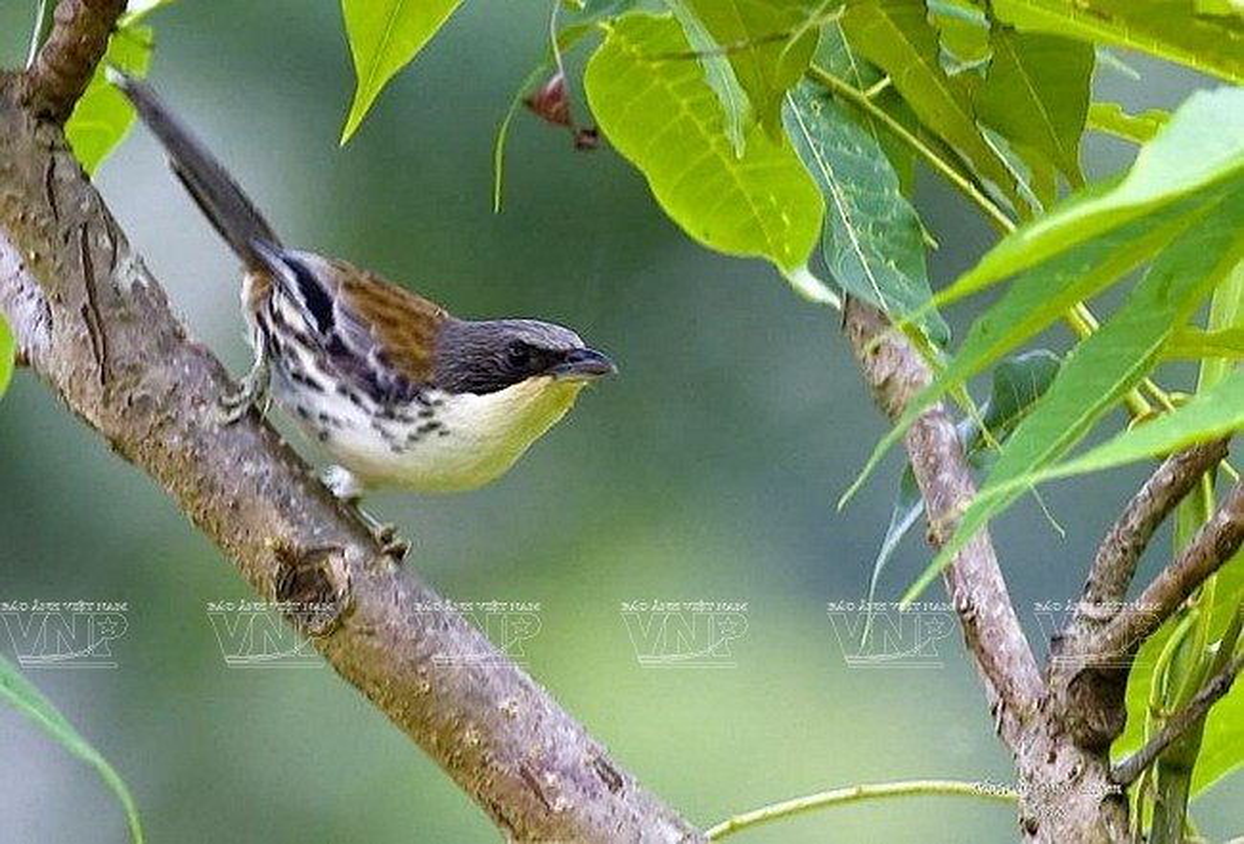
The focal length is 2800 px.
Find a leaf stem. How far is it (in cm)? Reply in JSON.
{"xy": [862, 795], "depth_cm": 96.5}
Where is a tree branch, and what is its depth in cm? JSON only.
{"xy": [942, 513], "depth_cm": 96.5}
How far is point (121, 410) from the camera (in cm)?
91.4
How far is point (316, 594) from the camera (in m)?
0.907
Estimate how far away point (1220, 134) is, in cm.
61.4
